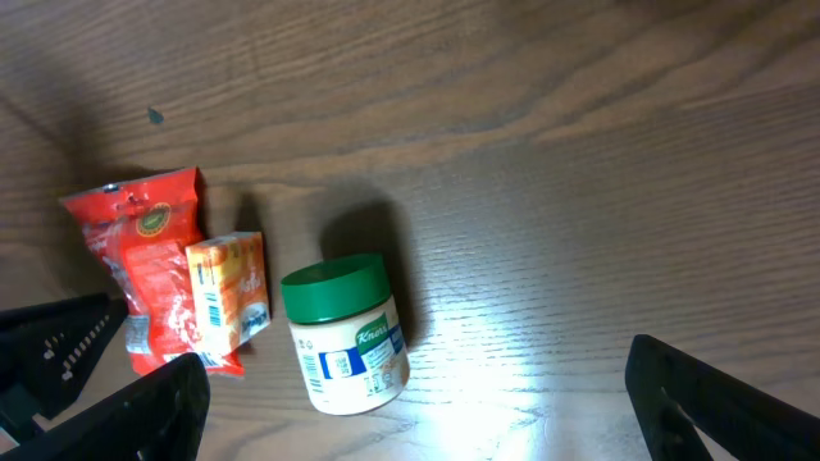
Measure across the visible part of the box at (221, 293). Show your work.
Actual span ~ 4.9 cm
Edge pixels: (193, 297), (266, 289)
Span in the image = sqrt((266 - 193)**2 + (297 - 289)**2) = 73 px
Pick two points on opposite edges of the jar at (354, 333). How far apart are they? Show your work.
Actual span ~ 6.0 cm
Edge pixels: (296, 348), (397, 323)
Span in the image = sqrt((397 - 296)**2 + (348 - 323)**2) = 104 px
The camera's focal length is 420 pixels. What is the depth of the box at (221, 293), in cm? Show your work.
Distance = focal length * actual span / span in the image = 420 * 4.9 / 73 = 28.2 cm
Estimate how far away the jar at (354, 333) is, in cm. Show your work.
Distance = focal length * actual span / span in the image = 420 * 6.0 / 104 = 24.2 cm
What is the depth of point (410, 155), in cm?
26.5
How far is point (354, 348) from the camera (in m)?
0.230
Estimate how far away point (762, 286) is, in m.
0.225
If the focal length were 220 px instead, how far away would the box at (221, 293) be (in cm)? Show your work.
Distance = focal length * actual span / span in the image = 220 * 4.9 / 73 = 14.8 cm
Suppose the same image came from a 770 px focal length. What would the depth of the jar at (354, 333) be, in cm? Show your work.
Distance = focal length * actual span / span in the image = 770 * 6.0 / 104 = 44.4 cm
